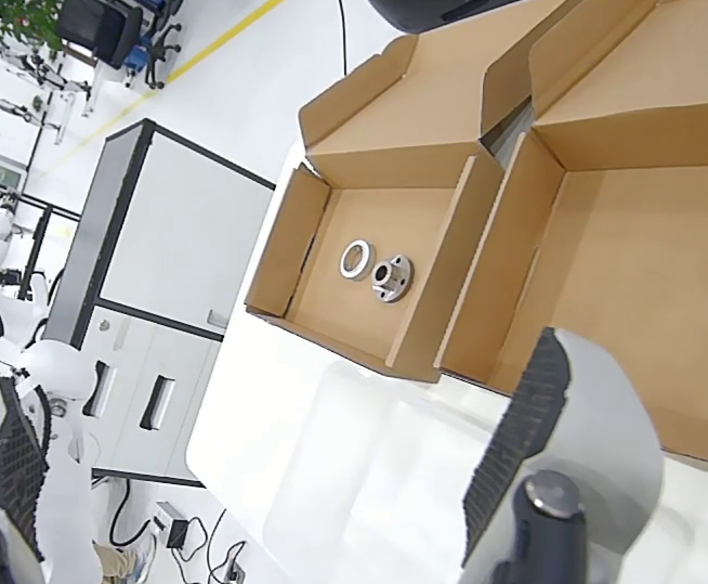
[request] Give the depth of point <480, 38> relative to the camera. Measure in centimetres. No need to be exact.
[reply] 71
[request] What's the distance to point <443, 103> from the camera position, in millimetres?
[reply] 613
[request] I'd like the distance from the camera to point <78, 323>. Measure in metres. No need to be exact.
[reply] 0.94
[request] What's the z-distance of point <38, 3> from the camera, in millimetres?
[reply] 4450
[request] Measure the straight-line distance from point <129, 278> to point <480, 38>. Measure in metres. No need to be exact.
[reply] 0.73
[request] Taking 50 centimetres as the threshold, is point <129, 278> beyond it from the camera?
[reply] Yes
